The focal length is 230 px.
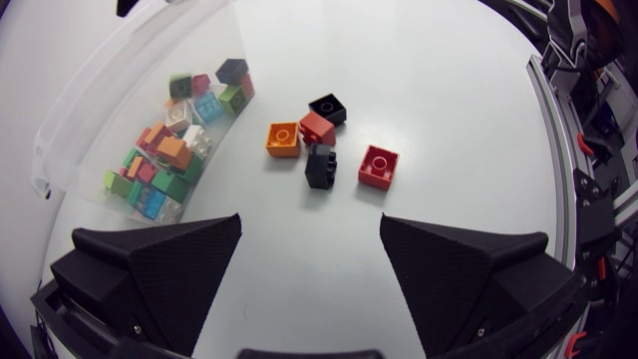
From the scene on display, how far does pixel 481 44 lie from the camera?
32.2 cm

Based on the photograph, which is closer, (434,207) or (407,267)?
(407,267)

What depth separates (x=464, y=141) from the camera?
0.752 feet

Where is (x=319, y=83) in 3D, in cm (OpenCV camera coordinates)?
(1.4, -10.9, 29.7)

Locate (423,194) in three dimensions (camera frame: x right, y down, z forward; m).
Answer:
(0.117, 0.033, 0.210)

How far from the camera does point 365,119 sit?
0.26 metres

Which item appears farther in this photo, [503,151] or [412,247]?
[503,151]

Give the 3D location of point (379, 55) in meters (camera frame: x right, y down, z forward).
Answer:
(0.109, -0.168, 0.315)

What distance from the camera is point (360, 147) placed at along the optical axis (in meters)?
0.24

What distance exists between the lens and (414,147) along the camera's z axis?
236 millimetres

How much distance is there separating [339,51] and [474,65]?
9.55 inches

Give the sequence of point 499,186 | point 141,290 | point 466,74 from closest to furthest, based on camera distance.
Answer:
point 141,290 < point 499,186 < point 466,74

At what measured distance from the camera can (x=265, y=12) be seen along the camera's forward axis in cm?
43.3

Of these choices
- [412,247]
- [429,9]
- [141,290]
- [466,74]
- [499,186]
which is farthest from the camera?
[429,9]

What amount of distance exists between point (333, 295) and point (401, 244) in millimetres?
139

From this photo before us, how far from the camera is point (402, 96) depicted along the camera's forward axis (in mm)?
271

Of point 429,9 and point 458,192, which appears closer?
point 458,192

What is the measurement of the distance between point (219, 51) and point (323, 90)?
0.470ft

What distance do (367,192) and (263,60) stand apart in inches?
10.48

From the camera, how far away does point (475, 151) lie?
221 mm

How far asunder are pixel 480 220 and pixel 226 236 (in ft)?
0.79

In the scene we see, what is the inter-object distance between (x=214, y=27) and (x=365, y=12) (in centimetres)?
34.9

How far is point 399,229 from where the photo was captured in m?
0.09
